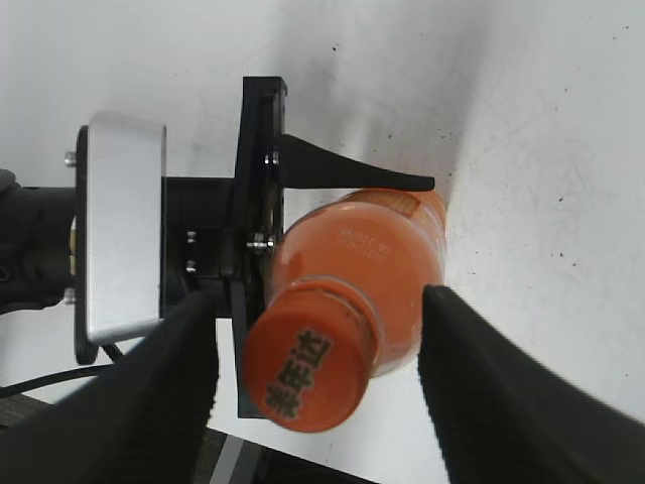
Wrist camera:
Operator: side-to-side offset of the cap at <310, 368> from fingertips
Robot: left 0.2cm
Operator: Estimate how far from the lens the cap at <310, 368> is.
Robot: 10.3cm
